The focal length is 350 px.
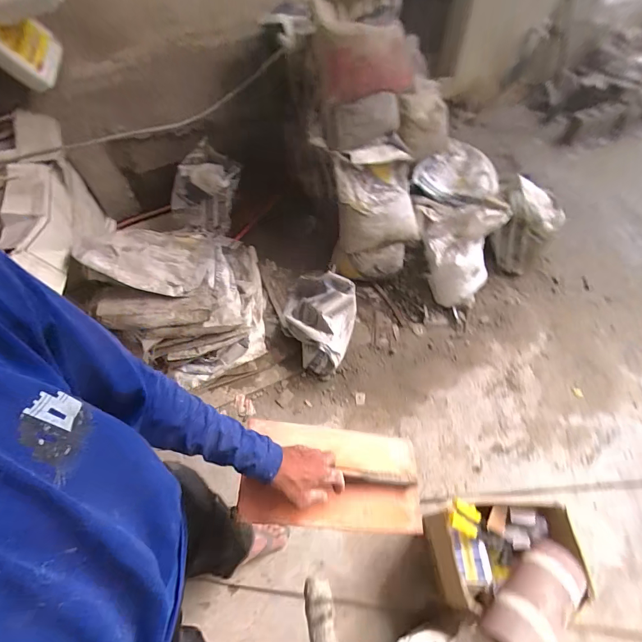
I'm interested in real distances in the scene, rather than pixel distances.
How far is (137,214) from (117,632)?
2239 millimetres

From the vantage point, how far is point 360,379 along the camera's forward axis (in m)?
1.528

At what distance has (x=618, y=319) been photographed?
1.713 metres

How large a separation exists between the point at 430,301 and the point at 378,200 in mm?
543

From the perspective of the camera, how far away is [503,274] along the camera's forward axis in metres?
1.853

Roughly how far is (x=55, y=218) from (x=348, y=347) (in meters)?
1.301

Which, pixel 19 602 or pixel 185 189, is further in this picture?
pixel 185 189

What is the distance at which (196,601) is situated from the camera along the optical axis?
1.124m

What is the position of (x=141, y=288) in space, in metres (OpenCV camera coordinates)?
(-0.638, -0.114, 1.234)

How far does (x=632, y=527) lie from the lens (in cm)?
122.1

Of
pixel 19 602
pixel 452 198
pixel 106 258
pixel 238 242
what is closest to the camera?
pixel 19 602

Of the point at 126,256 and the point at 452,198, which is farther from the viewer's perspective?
the point at 452,198

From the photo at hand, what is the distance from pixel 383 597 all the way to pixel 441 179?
1858 mm

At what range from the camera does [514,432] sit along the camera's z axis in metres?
1.399

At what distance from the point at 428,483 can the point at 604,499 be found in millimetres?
640

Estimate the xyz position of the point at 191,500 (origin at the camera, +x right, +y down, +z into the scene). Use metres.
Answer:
(-0.230, 0.318, 0.615)

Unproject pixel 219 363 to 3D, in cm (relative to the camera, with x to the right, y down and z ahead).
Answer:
(-44.6, 18.9, 153.3)

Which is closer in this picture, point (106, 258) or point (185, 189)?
point (106, 258)

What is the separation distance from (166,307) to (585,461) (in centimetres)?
169.4

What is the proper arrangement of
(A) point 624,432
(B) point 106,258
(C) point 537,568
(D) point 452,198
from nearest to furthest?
(C) point 537,568 → (B) point 106,258 → (A) point 624,432 → (D) point 452,198

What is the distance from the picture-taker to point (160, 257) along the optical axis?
4.372ft

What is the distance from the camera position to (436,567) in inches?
43.13

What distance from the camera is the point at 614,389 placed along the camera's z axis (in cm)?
149.8
